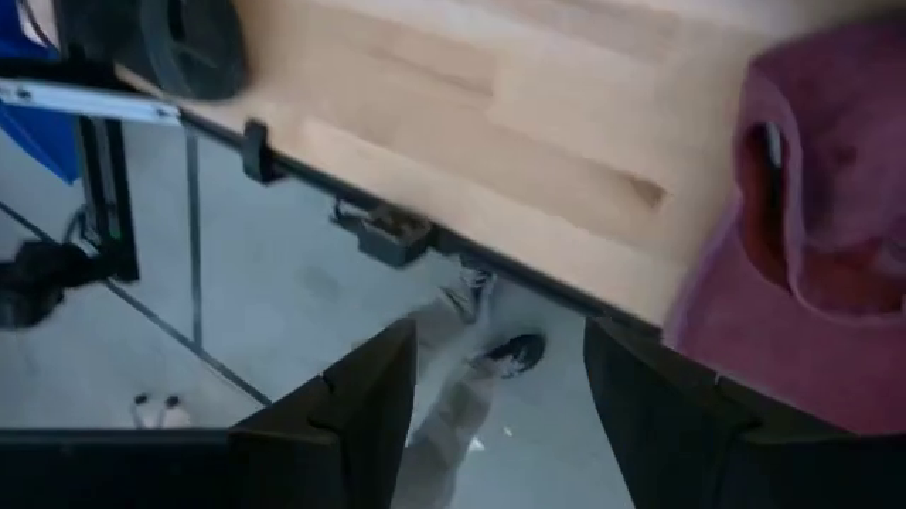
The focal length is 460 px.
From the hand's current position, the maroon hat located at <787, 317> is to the right.
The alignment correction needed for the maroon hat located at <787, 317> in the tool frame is 19.2 cm to the right and 7.5 cm down.
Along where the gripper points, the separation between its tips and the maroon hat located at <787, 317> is 15.1 cm.
